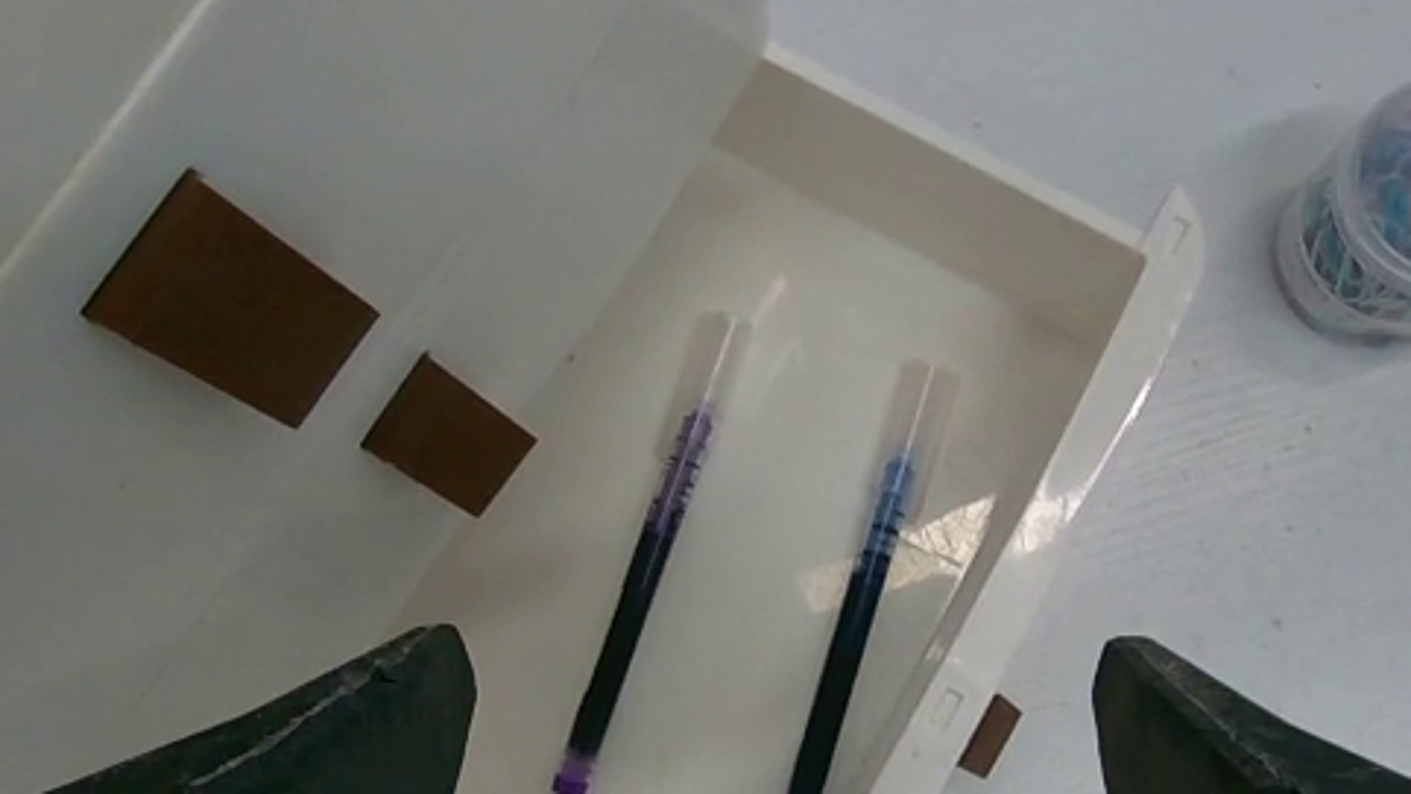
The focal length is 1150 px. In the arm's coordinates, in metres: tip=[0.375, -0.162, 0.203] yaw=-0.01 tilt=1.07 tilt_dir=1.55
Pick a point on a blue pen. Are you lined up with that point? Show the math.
Blue pen: pixel (929, 388)
Spot straight below the gripper: (798, 707)
Offset right in the picture ≈ 0.038 m
Offset up in the picture ≈ 0.093 m
Picture right, in the arm's axes = (cos(yaw), sin(yaw)) = (cos(-0.01), sin(-0.01)) = (1.000, -0.010)
Picture up, in the arm's axes = (-sin(yaw), cos(yaw)) = (0.010, 1.000)
Move = offset right * picture right + offset up * picture up = 0.038 * (1.000, -0.010) + 0.093 * (0.010, 1.000) = (0.039, 0.093) m
Goal = tip + move = (0.375, -0.162) + (0.039, 0.093) = (0.414, -0.069) m
Length of the move = sqrt(0.039^2 + 0.093^2) = 0.101 m
Lined up (within 0.02 m)? 0.101 >= 0.02, so no
